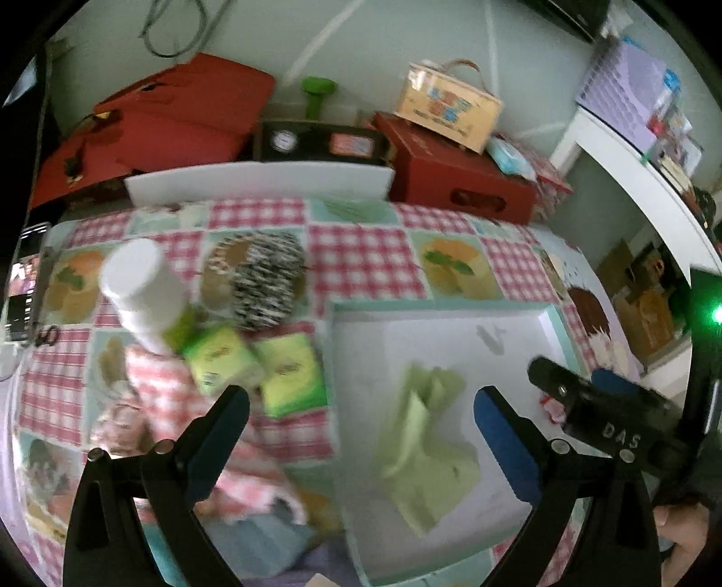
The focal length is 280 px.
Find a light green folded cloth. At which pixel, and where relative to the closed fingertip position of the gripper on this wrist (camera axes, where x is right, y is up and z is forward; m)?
[424, 445], offset (0.049, -0.067, 0.058)

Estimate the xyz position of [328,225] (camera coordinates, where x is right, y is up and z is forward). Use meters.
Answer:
(-0.037, 0.100, 0.318)

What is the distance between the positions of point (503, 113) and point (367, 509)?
866 mm

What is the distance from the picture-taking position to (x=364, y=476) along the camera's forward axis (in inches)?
7.33

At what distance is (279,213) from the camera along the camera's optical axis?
31.2cm

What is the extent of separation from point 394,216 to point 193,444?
344mm

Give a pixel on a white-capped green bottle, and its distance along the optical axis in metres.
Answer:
(140,289), 0.128 metres

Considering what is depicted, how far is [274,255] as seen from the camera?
23.5 centimetres

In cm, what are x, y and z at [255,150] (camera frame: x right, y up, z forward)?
(-13.7, 21.0, 30.1)

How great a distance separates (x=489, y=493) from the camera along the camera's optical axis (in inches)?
7.54

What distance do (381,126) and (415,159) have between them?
17.4cm

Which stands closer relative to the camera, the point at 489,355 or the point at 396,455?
the point at 396,455

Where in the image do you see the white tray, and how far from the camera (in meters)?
(519,325), 0.303 meters

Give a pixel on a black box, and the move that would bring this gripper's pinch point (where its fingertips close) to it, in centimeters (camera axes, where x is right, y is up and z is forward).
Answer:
(316, 142), offset (-5.8, 26.0, 18.9)

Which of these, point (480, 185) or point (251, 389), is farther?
point (480, 185)

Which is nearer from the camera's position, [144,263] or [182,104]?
[144,263]

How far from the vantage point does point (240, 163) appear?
0.309m

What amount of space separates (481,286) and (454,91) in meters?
0.398

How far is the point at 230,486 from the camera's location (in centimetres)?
12.7

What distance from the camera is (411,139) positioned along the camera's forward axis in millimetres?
440

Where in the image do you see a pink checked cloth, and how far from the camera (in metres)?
(181, 407), 0.165 metres

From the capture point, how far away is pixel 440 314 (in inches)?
10.84
